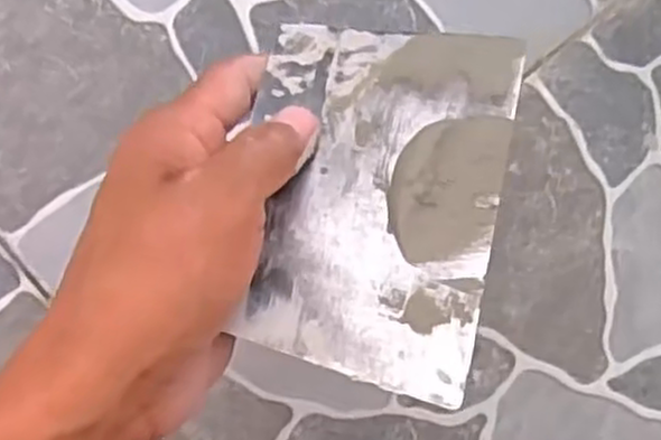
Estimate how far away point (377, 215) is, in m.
0.283
